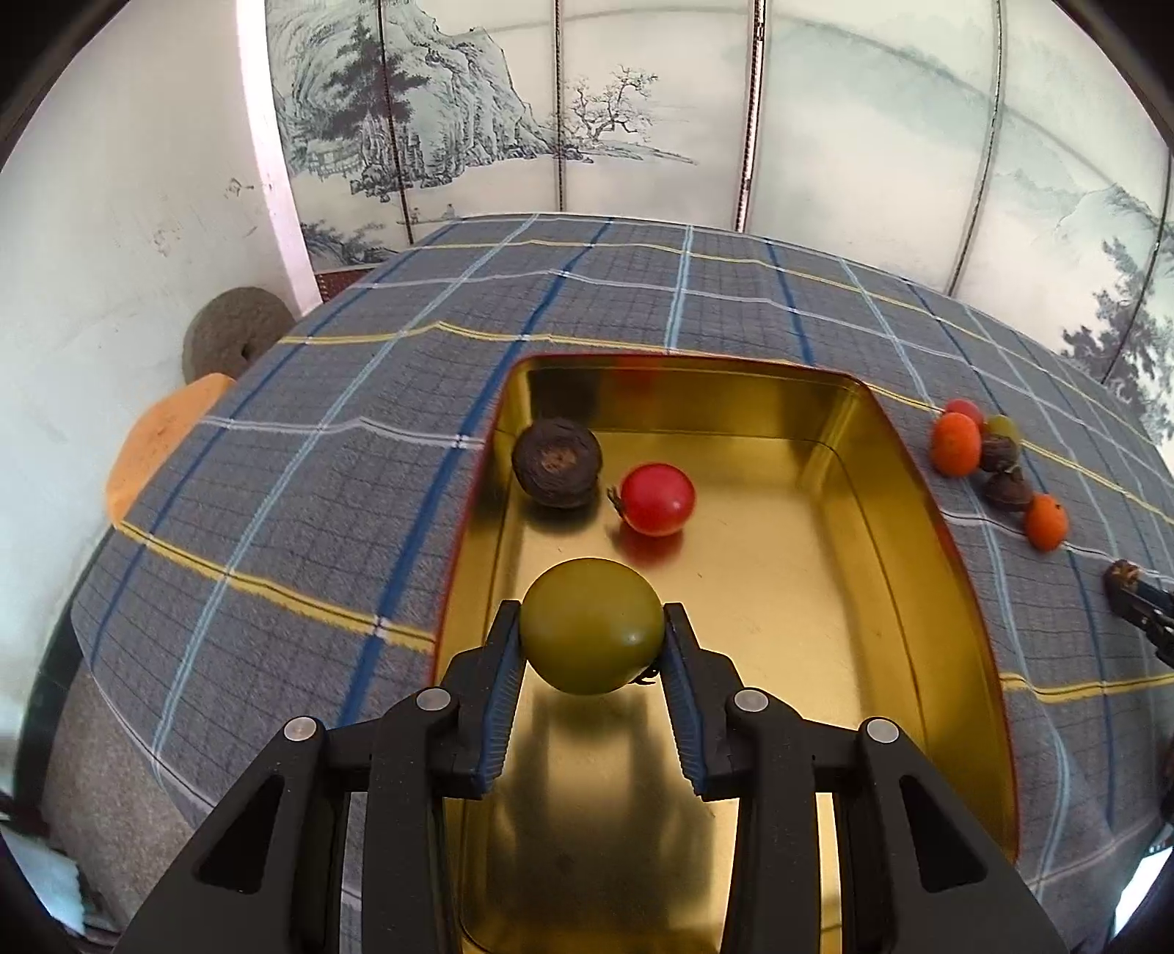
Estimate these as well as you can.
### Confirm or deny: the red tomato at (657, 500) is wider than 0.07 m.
no

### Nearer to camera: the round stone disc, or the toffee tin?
the toffee tin

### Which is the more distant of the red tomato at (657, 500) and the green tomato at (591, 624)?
the red tomato

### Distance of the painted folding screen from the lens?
about 0.761 m

